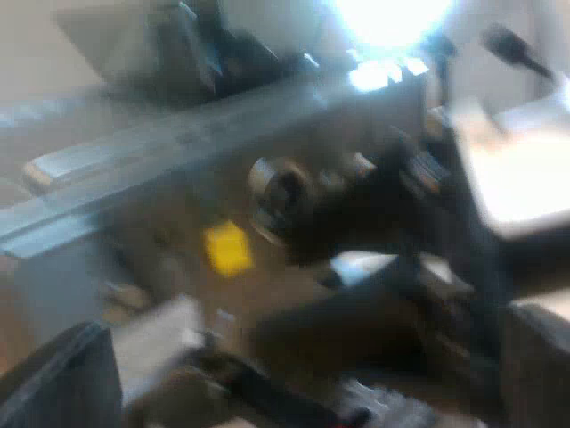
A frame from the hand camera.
Is the point at [107, 342] at less than 20 cm from the camera? Answer yes or no.
Yes.
How far away does the point at [86, 361] sit from the point where this was shot?
Approximately 10.6 cm.
What's nearer the camera in this picture, the point at [4, 381] or the point at [515, 390]?
The point at [4, 381] is closer to the camera.
The point at [550, 382] to the point at [35, 387], how far?
Approximately 8.9 cm.
Tell me the distance from the camera to the point at [35, 387].
The camera is 9.0 cm from the point at [35, 387].
